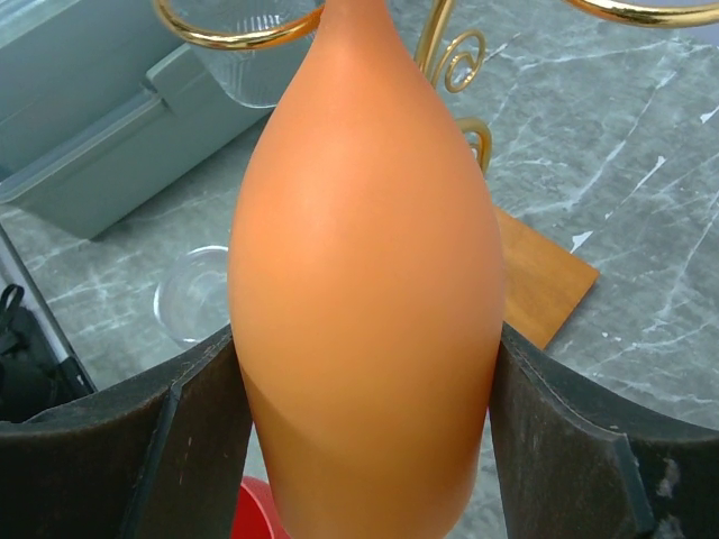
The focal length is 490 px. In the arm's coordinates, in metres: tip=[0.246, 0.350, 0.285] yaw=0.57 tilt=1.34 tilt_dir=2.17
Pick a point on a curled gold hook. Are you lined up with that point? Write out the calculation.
Curled gold hook: pixel (276, 36)
Going straight down, the gripper lands at: (374, 328)
Error right in the image: about -0.013 m
Error up in the image: about 0.051 m
Image right, in the arm's axes = (cos(yaw), sin(yaw)) = (cos(0.57), sin(0.57)) = (0.842, 0.540)
Image up, in the arm's axes = (-sin(yaw), cos(yaw)) = (-0.540, 0.842)
Move = error right * image right + error up * image up = -0.013 * (0.842, 0.540) + 0.051 * (-0.540, 0.842) = (-0.038, 0.036) m
Goal = tip + move = (0.246, 0.350) + (-0.038, 0.036) = (0.208, 0.386) m
Distance to move = sqrt((-0.038)^2 + 0.036^2) = 0.052 m
Lined up (within 0.02 m)? 0.052 >= 0.02, so no
